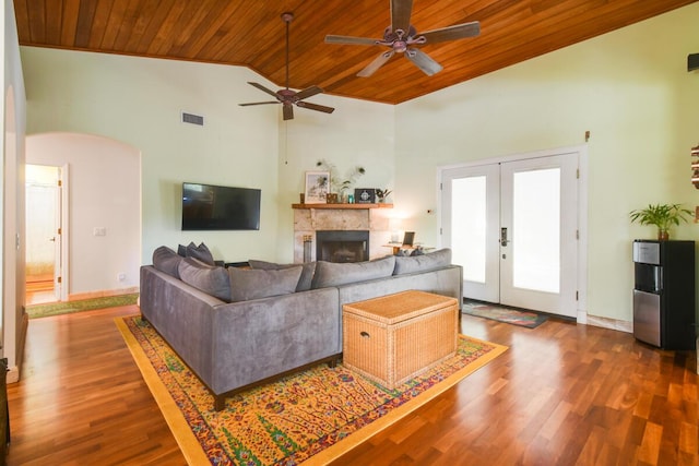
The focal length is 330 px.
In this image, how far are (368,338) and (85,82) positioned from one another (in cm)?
486

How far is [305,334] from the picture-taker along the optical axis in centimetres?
246

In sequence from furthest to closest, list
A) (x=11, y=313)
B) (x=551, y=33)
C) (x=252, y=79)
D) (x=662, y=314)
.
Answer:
(x=252, y=79), (x=551, y=33), (x=662, y=314), (x=11, y=313)

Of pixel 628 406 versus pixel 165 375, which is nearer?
pixel 628 406

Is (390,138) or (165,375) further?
(390,138)

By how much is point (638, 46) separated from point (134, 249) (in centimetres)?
745

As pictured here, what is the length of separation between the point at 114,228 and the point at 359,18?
16.2 feet

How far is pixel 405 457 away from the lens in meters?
1.71

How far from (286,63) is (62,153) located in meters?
3.68

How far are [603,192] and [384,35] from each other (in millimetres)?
3113

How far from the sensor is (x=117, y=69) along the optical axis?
4566 mm

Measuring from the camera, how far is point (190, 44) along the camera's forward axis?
4574mm

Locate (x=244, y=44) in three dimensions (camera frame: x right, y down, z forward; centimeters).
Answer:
(-148, -265, 469)

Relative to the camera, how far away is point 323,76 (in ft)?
18.0

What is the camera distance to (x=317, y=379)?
2521 millimetres

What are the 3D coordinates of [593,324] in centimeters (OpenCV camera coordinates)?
(291, 109, 398)

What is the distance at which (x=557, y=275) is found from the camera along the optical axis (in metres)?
4.32

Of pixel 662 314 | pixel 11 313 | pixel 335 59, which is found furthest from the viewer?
pixel 335 59

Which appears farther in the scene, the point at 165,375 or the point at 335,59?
the point at 335,59

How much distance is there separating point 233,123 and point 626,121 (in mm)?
5378

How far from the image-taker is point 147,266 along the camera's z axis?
375cm

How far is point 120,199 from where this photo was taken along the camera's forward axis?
557 cm

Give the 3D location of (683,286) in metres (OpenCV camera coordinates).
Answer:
(3.15, 0.51, 3.16)
